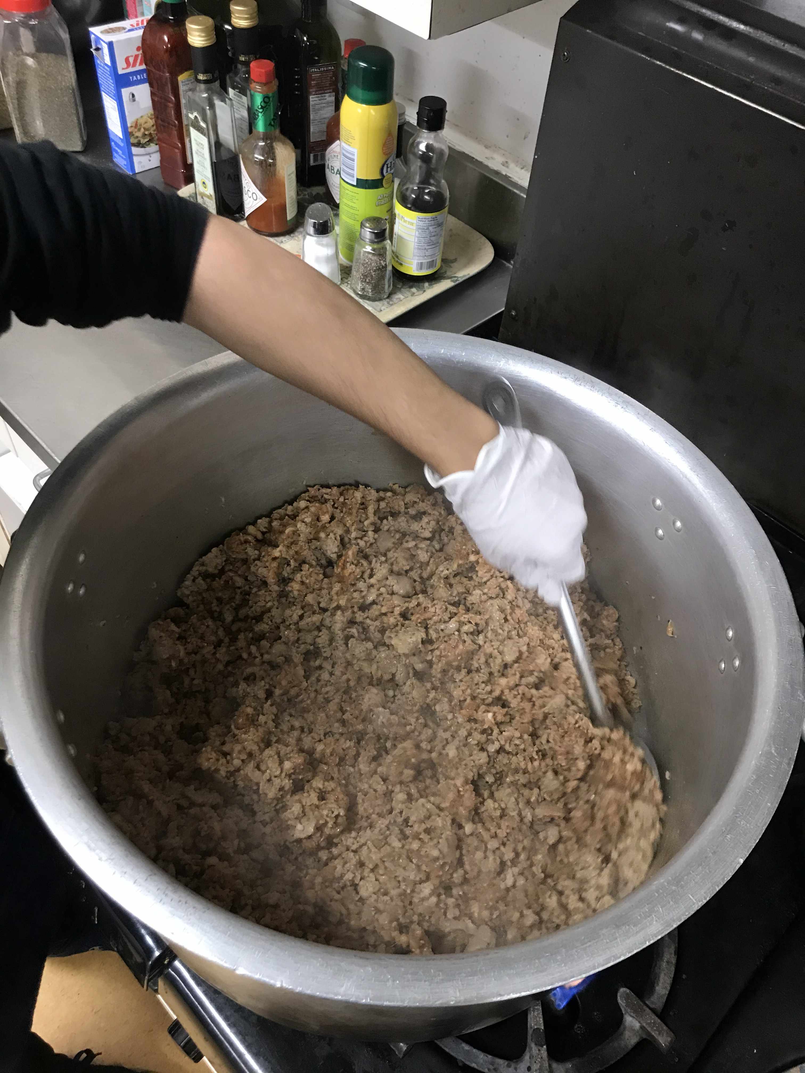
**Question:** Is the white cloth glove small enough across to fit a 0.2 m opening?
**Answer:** Yes.

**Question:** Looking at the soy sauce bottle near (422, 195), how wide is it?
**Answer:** 0.049 m.

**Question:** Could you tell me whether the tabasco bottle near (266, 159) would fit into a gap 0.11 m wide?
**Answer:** Yes.

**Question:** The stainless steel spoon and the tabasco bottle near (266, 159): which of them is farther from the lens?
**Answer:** The tabasco bottle.

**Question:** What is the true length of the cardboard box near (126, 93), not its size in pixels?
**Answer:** 0.159 m.

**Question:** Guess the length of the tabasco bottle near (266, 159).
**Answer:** 0.171 m.

